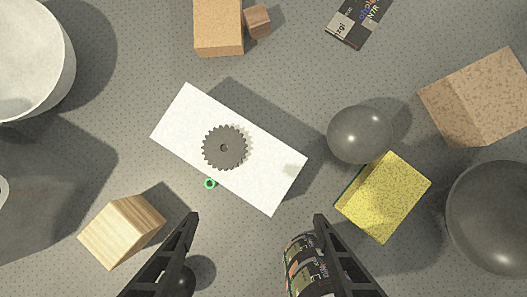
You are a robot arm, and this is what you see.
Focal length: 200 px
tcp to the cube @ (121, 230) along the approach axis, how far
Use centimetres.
4.8 centimetres.
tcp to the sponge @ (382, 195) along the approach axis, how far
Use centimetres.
6.9 centimetres.
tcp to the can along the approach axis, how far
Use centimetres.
0.6 centimetres.
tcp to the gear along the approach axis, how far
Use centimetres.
8.5 centimetres.
